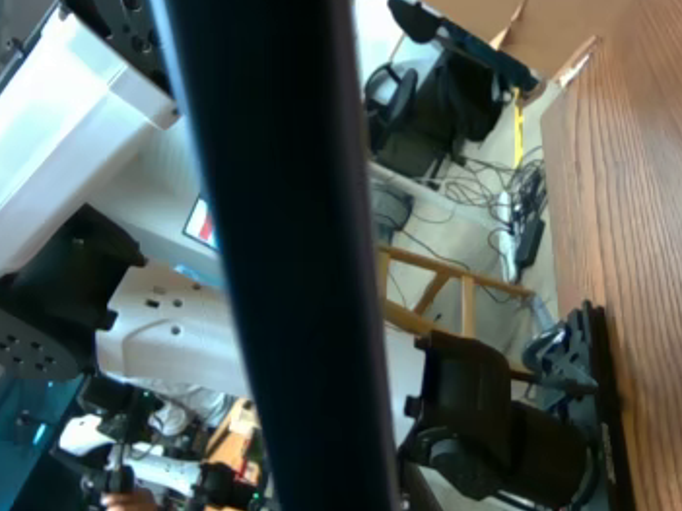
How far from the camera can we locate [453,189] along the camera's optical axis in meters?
3.850

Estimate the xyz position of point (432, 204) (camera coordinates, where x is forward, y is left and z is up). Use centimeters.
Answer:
(390.2, -57.5, 31.4)

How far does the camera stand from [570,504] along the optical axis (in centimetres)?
42.1

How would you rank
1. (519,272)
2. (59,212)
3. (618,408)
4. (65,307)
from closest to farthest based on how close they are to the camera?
(59,212), (65,307), (618,408), (519,272)

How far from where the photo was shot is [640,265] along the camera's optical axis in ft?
1.708

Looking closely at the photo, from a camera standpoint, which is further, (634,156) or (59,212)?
(634,156)

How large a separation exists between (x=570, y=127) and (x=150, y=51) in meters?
0.650

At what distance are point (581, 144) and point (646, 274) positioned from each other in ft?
0.859

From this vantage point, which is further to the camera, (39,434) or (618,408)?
(39,434)

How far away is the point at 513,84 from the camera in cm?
387.4

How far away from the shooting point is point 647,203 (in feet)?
1.806

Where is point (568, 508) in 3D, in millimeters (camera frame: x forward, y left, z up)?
(424, -158, -175)

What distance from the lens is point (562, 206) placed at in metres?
0.703

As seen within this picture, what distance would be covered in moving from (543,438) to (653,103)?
0.384m

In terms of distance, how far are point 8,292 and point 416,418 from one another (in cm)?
24.5

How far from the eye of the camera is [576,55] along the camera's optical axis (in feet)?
2.732

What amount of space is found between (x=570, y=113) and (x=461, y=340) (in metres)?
0.491

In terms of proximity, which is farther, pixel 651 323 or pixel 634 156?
pixel 634 156

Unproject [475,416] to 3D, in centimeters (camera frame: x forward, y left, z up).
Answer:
(38.4, -8.3, -9.9)

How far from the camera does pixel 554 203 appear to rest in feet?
2.375

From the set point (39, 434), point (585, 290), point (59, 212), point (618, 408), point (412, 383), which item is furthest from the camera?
point (39, 434)

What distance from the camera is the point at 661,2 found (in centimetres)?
68.8
